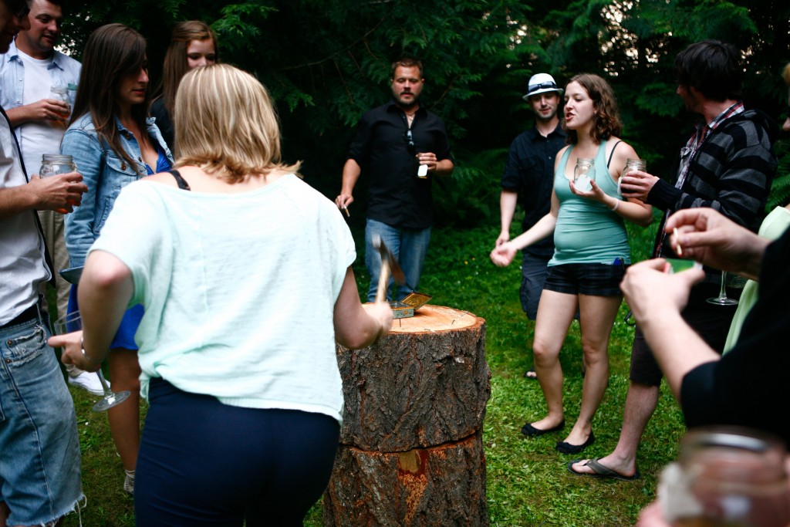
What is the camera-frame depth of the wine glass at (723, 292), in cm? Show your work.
Edges: (723, 271), (723, 306)
Physical size across the view ~ 16.0 cm
Apparent size = 306 - 271 = 35 px
Focal length ~ 660 px
Depth = focal length * physical size / apparent size = 660 * 16.0 / 35 = 301.7 cm
